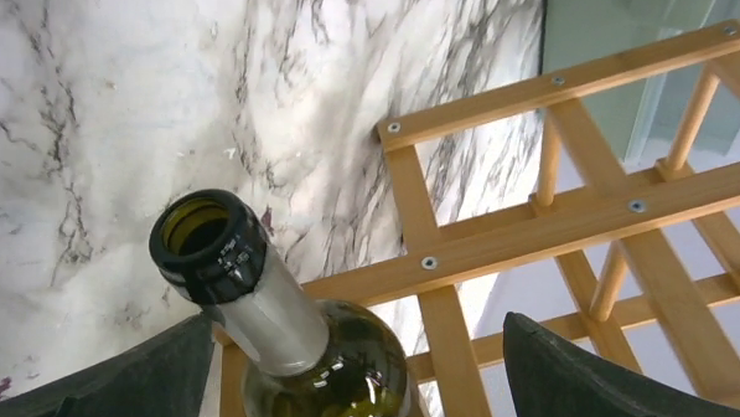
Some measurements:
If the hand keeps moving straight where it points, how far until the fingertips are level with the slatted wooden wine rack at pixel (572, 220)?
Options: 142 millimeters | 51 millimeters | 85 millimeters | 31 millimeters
85 millimeters
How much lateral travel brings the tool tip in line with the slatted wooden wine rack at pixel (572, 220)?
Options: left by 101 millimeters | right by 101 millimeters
right by 101 millimeters
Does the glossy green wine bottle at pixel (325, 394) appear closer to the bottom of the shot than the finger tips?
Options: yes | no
yes
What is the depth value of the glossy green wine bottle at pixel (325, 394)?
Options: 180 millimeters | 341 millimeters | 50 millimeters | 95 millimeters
180 millimeters
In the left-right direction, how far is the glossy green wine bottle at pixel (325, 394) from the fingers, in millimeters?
Left by 13 millimeters
